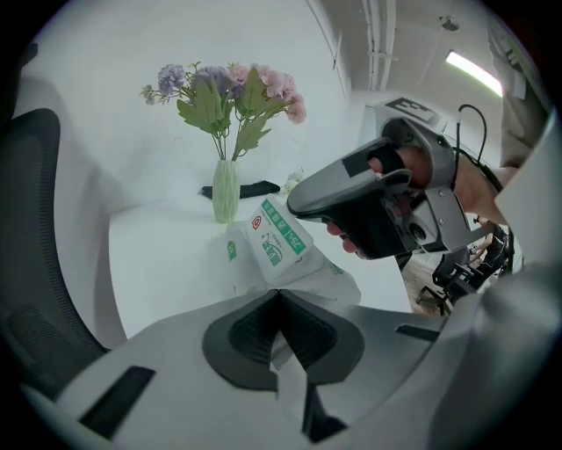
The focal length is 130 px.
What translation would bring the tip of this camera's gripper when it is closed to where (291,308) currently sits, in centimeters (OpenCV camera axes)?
(0.0, 0.6, -2.4)

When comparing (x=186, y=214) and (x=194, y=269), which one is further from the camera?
(x=186, y=214)

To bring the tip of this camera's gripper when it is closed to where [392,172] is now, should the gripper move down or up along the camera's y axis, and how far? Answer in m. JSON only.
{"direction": "up", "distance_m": 0.095}

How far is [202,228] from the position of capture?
9.35 inches

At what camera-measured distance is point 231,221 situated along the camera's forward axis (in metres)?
0.28

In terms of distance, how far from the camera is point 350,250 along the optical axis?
0.416 ft

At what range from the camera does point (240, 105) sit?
0.18 m

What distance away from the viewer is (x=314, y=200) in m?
0.11

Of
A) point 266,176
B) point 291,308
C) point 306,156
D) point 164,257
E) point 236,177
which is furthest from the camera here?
point 306,156

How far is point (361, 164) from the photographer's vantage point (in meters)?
0.09

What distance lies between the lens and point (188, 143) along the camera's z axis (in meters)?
0.31

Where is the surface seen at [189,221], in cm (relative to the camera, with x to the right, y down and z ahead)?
(-19.1, -0.8, 24.9)

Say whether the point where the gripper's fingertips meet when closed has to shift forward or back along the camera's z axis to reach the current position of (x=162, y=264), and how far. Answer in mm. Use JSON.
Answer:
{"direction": "forward", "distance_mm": 29}

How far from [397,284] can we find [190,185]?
591 mm

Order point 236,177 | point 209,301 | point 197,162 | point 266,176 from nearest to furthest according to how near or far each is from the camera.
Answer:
point 209,301 < point 236,177 < point 197,162 < point 266,176

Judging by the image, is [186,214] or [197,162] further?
[197,162]

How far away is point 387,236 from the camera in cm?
10.6

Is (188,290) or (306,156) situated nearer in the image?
(188,290)

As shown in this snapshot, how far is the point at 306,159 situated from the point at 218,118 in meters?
0.98

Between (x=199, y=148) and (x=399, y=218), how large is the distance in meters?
0.50

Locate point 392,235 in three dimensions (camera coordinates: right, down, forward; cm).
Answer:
(10.7, 1.0, 10.4)

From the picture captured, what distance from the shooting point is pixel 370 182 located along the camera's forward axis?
8.5 cm

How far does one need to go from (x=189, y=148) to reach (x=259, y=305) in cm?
44.5

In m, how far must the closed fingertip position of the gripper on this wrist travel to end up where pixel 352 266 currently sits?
0.17

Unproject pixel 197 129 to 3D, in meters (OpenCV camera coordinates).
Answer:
(-0.246, -0.284, 0.306)

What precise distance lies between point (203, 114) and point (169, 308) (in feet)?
0.88

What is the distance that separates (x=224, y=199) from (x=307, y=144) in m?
0.97
